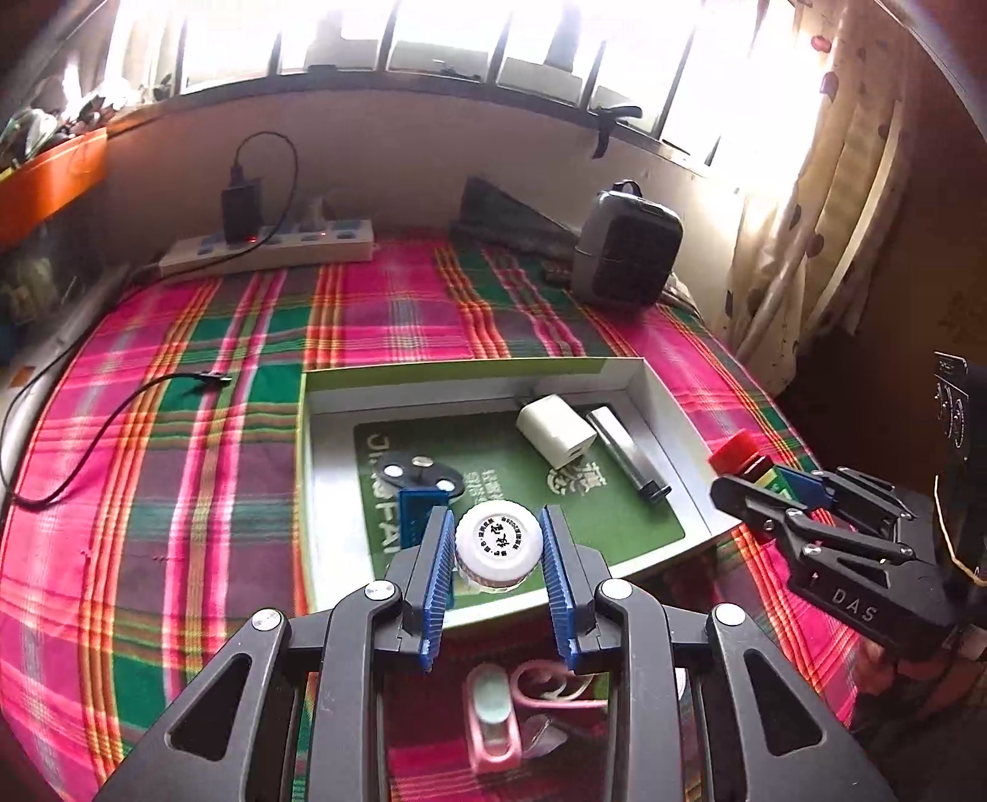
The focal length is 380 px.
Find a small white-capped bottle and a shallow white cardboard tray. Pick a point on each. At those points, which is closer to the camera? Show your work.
Small white-capped bottle: pixel (499, 537), depth ≈ 11.0 cm
Shallow white cardboard tray: pixel (654, 394), depth ≈ 26.9 cm
Compare the depths: 11.0 < 26.9
Answer: small white-capped bottle
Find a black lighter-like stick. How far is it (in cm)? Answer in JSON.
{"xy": [626, 453], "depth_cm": 23.9}
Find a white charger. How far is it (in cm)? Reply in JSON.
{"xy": [556, 430], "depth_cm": 22.3}
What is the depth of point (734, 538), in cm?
22.2
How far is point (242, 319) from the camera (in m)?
0.268
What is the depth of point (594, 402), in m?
0.280
